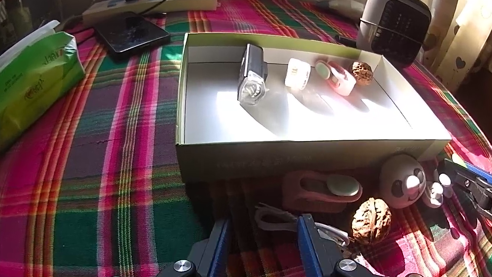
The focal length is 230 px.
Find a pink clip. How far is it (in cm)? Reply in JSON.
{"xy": [306, 192], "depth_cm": 12.9}
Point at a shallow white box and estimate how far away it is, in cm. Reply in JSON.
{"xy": [313, 127], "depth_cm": 19.1}
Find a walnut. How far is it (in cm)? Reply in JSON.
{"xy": [371, 222], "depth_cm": 12.5}
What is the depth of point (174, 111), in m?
0.176
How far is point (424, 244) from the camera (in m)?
0.144
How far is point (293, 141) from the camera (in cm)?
12.6
